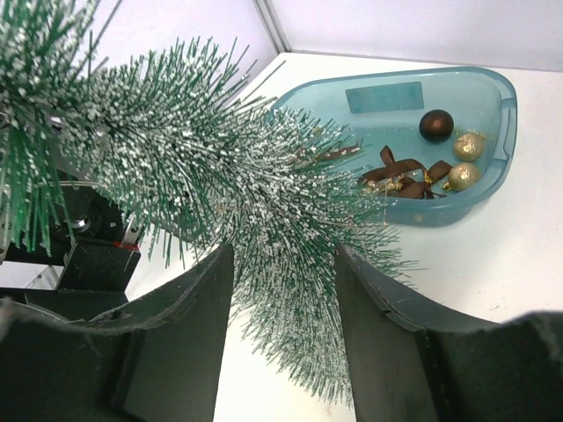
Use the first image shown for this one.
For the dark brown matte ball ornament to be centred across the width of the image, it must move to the left.
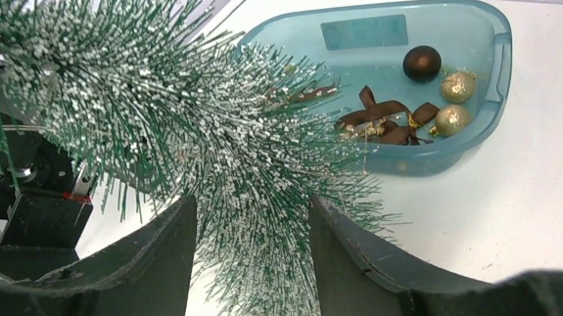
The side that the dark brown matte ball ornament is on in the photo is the right.
